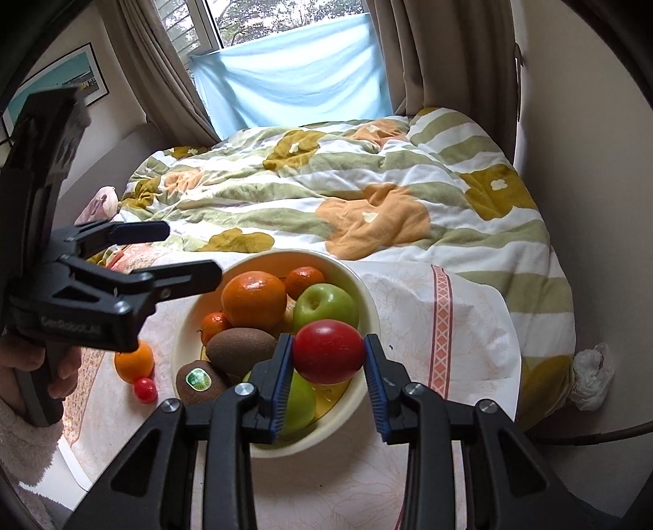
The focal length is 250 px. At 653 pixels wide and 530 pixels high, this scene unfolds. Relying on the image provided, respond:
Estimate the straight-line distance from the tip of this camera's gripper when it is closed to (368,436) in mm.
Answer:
98

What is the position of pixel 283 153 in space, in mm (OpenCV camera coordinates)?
(-164, -469, 842)

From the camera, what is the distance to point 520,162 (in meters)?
0.80

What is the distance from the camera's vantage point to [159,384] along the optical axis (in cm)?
22.5

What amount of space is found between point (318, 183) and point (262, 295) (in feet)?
1.86

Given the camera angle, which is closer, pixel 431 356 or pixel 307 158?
pixel 431 356

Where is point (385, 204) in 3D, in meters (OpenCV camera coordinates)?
(0.139, -0.177, 0.571)

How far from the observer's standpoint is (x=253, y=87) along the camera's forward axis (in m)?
1.10

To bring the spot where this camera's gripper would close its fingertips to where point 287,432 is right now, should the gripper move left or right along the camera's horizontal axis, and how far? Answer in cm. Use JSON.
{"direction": "left", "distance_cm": 2.8}

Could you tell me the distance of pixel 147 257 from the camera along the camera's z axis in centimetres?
39.4

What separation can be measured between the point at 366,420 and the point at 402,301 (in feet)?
0.38

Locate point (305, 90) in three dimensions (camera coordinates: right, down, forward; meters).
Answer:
(-0.116, -1.032, 1.086)

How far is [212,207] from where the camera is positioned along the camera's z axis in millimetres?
798

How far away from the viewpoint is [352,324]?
0.18m

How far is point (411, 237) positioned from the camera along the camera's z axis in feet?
1.68

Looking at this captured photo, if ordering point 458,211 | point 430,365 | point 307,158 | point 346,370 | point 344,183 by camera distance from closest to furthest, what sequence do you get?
1. point 346,370
2. point 430,365
3. point 458,211
4. point 344,183
5. point 307,158

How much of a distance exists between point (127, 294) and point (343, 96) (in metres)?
1.40

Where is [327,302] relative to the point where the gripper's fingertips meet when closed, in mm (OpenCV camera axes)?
(-1, -19, 52)

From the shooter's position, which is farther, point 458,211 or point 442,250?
point 458,211

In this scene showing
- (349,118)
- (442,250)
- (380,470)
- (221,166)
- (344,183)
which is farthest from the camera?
(349,118)

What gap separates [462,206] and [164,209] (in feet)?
3.68

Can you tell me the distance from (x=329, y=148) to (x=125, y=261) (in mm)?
654

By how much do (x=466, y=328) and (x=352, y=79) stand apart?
1.34m

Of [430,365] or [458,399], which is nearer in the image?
[458,399]

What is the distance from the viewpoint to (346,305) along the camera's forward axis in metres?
0.18

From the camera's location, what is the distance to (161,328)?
0.28m

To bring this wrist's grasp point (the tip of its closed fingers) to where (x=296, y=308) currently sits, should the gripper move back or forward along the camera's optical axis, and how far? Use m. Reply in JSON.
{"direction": "forward", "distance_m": 0.064}
